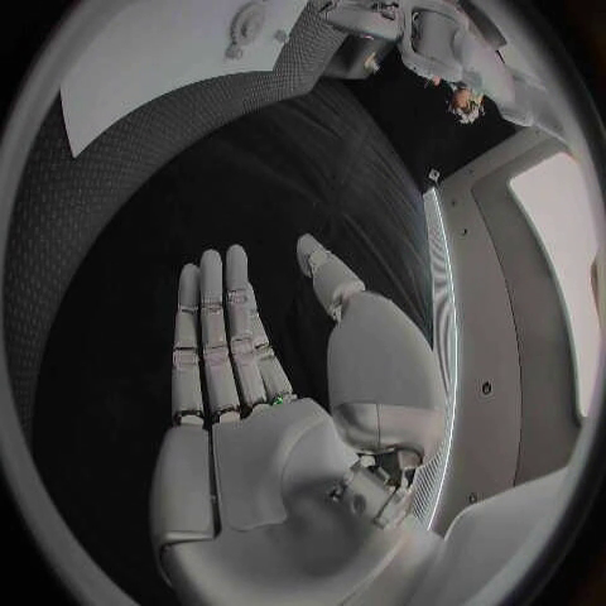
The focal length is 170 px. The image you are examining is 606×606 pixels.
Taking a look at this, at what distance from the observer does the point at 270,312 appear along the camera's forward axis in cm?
58.8

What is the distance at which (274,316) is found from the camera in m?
0.59

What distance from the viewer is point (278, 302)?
613mm
